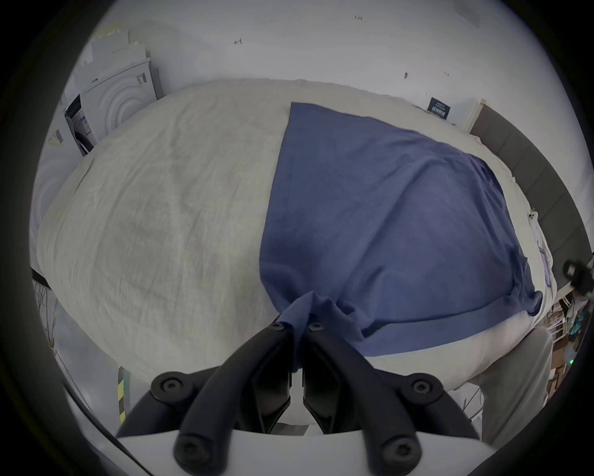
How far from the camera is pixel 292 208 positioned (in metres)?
0.185

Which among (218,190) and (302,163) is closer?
(218,190)

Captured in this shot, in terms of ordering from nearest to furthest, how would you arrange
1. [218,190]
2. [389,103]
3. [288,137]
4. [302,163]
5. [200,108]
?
1. [218,190]
2. [302,163]
3. [288,137]
4. [200,108]
5. [389,103]

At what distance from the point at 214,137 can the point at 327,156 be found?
0.668 ft

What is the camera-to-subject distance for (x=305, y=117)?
1.016 ft

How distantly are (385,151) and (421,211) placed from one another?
0.455ft

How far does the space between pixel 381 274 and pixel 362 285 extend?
24 mm

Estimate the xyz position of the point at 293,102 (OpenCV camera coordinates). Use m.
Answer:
(-0.009, -0.339, 0.351)

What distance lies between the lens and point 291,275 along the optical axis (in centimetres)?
14.6

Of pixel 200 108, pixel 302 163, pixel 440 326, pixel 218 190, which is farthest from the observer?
pixel 200 108

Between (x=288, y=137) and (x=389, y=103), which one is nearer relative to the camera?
(x=288, y=137)

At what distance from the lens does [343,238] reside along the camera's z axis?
16.9cm

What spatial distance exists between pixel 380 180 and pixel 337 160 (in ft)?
0.227

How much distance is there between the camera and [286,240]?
0.165 m

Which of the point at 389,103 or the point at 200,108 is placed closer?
the point at 200,108

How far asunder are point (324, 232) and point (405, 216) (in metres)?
0.115

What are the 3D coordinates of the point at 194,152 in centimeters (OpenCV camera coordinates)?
(-17.2, -14.4, 23.6)

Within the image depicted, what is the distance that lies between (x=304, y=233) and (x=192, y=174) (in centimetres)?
17.9

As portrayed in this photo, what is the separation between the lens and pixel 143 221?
164 millimetres

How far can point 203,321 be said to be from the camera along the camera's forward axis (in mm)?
121

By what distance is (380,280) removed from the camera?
0.150 metres

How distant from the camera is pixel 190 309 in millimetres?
125

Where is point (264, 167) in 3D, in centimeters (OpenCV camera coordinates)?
(-4.3, -9.5, 21.8)
